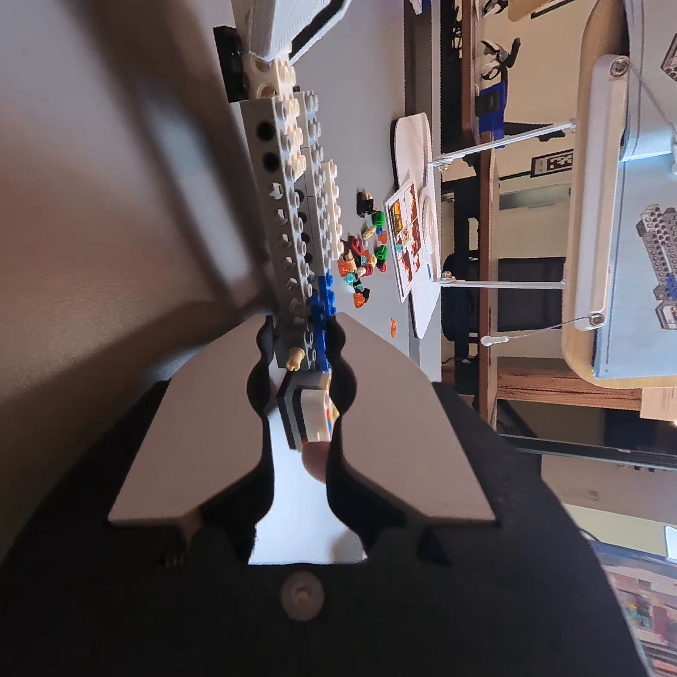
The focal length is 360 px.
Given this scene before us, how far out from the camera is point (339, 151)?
0.752 feet

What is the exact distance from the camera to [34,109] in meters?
0.08

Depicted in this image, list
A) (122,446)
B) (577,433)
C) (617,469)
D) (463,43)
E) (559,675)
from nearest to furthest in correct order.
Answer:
(559,675) < (122,446) < (463,43) < (577,433) < (617,469)

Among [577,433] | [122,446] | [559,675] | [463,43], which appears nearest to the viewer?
[559,675]

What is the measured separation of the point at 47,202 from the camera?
79 mm

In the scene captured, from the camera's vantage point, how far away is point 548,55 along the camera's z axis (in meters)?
3.66

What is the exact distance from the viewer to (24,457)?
7.5cm

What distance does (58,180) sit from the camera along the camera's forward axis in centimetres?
8.2

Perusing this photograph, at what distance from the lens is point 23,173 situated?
0.245 ft

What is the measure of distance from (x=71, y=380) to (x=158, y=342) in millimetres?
28

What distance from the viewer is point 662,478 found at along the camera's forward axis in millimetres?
4074

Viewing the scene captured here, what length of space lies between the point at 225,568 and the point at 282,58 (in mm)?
126

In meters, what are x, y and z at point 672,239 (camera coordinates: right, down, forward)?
(0.269, -0.081, 0.328)

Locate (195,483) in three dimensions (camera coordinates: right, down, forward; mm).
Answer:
(-28, 28, 66)

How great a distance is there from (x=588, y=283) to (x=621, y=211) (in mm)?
61

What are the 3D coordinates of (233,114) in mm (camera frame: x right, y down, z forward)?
(-42, -88, 139)

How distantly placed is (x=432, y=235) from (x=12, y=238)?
0.41 meters

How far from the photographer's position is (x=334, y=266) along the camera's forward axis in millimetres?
225

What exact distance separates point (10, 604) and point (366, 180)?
0.921 ft

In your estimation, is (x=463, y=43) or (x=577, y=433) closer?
(x=463, y=43)

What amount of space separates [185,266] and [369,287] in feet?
0.60

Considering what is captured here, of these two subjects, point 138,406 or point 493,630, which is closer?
point 493,630

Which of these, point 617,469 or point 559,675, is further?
point 617,469
